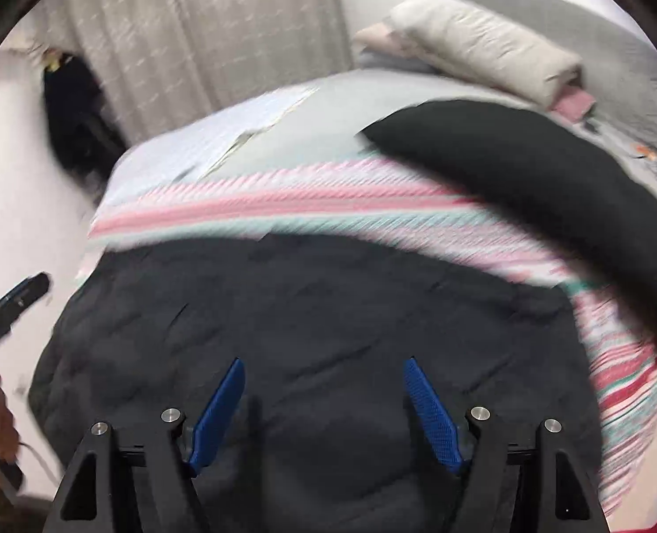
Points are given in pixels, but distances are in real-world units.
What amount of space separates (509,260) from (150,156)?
1.14m

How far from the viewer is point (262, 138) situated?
63.9 centimetres

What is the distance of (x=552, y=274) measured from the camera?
232 millimetres

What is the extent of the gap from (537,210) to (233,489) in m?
0.38

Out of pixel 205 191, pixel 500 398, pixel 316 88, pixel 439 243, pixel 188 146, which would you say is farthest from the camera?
pixel 316 88

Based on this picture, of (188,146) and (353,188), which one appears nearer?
(353,188)

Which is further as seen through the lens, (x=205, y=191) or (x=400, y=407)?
(x=205, y=191)

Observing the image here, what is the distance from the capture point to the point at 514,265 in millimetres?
251

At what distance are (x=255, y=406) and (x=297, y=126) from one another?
0.70 metres

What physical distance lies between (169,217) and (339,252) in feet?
1.25

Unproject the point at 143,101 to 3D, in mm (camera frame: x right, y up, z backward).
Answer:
(-1370, 1280, -1416)

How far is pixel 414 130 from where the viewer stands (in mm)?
383

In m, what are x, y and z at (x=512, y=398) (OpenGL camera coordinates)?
(0.101, -0.070, -0.111)

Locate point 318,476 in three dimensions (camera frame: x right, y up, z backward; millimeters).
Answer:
(-5, -101, -104)

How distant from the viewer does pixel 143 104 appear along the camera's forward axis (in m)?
1.43

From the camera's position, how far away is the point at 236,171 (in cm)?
52.0

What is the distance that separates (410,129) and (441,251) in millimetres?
231

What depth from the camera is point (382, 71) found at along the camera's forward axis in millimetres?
1215

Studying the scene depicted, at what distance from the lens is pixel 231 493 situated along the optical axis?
0.10 metres

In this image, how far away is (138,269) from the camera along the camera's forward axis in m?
0.24

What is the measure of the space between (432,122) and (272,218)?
296 millimetres

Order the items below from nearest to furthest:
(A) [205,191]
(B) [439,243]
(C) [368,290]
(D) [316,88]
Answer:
(C) [368,290] < (B) [439,243] < (A) [205,191] < (D) [316,88]
